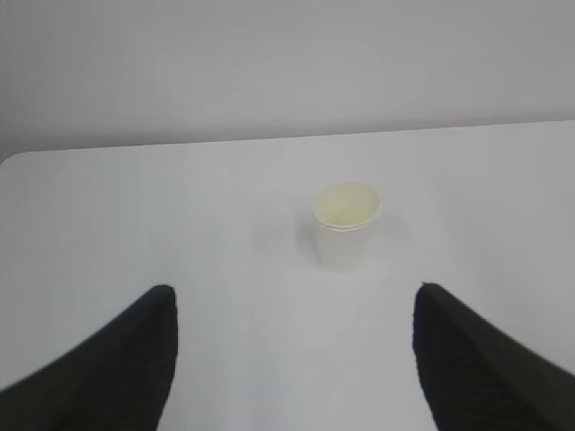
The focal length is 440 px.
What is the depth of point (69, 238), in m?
0.542
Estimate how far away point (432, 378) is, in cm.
10.6
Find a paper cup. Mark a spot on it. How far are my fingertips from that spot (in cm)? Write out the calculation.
Where the fingertips would meet: at (295, 317), depth ≈ 12.0 cm
Paper cup: at (346, 206), depth ≈ 49.7 cm
Ahead = object depth - fingertip depth = 49.7 - 12.0 = 37.7 cm
Right of the fingertips ≈ 6.4 cm
Down from the fingertips ≈ -2.5 cm
Distance = √(ahead² + right² + down²) = √(37.7² + 6.4² + (-2.5)²) = 38.3 cm
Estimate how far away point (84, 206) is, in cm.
58.3
